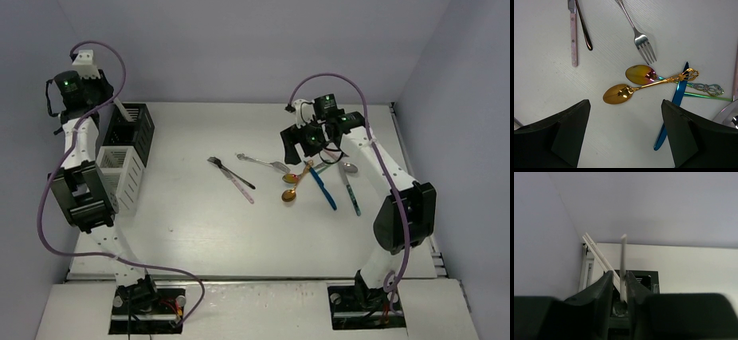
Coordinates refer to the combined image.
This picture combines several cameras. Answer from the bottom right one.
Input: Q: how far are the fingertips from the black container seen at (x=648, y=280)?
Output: 13.3 cm.
